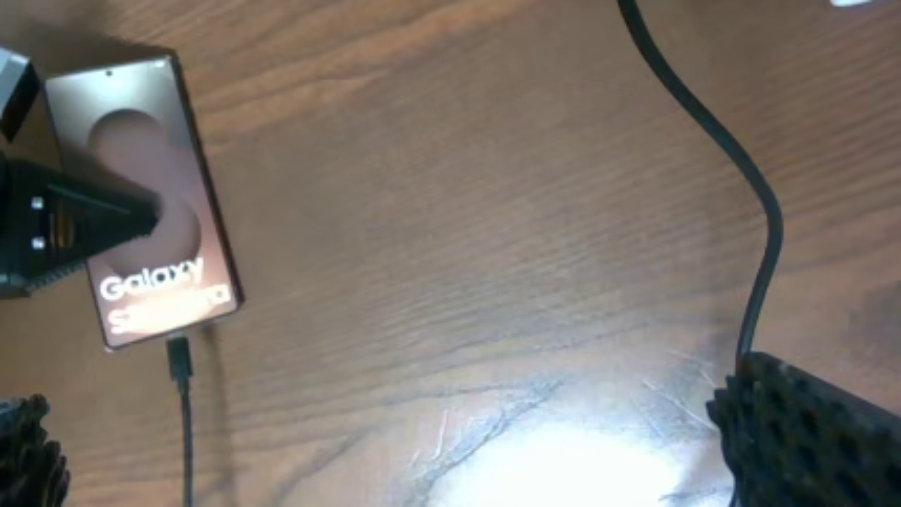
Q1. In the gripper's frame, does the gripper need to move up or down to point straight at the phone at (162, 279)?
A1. down

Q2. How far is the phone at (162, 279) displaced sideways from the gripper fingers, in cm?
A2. left 11.8

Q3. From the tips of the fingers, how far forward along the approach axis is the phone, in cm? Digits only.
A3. 27.1

